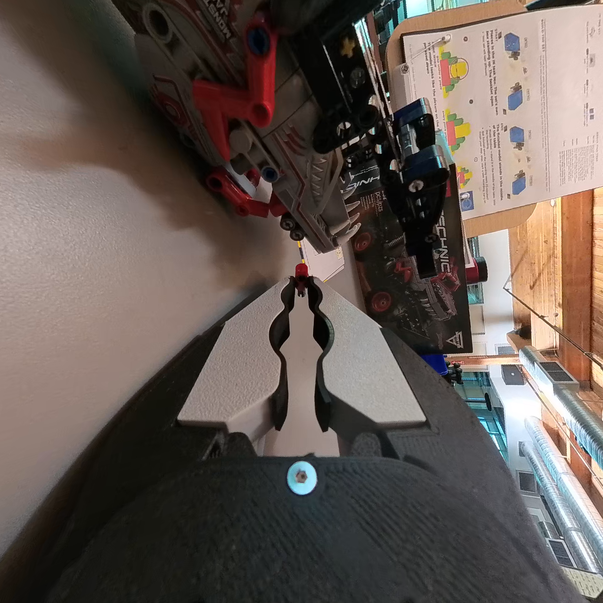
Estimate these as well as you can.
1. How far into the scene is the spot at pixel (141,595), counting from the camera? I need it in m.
About 0.037 m from the camera.
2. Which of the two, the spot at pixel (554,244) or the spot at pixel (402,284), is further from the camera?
The spot at pixel (554,244) is further away.
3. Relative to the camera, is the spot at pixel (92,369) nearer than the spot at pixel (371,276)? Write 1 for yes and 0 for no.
1
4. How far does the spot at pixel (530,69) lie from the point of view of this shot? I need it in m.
0.404 m or so.
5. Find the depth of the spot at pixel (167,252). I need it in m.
I'd say 0.090 m.
